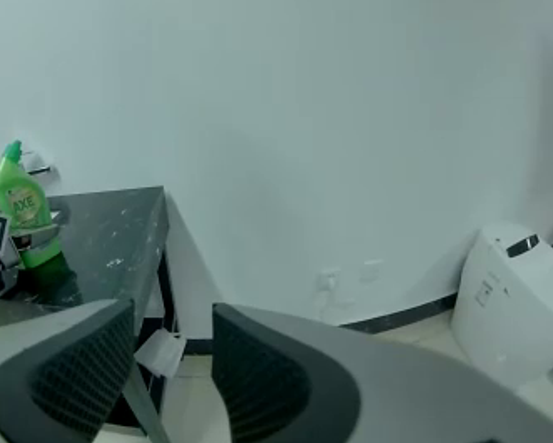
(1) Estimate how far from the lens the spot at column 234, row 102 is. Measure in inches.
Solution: 25.9 in.
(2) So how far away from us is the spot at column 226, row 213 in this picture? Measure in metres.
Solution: 0.810 m.
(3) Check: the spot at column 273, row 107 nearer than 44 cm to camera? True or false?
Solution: False.
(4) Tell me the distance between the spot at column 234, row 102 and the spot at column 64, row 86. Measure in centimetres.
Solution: 52.5 cm.
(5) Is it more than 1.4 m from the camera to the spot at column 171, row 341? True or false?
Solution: False.
